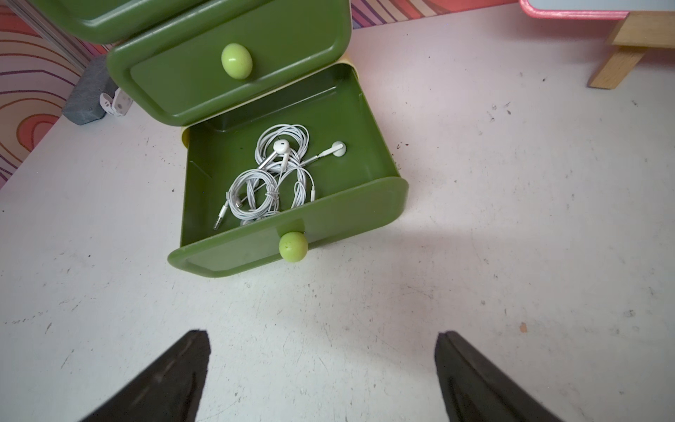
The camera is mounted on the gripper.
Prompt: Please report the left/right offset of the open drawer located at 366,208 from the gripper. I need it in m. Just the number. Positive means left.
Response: -0.029

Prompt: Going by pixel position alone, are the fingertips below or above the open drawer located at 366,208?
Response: below

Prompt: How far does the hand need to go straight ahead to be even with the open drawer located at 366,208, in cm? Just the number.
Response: 10.1

